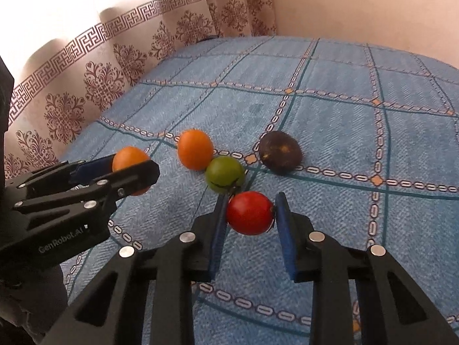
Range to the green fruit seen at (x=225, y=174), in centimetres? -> roughly 16.8 centimetres
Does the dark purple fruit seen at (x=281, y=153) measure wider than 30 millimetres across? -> yes
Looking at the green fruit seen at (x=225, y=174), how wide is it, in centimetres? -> roughly 3.4 centimetres
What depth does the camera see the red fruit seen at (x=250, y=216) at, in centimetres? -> roughly 10.6 centimetres
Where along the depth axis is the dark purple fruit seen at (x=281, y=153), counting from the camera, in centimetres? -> roughly 17.8 centimetres
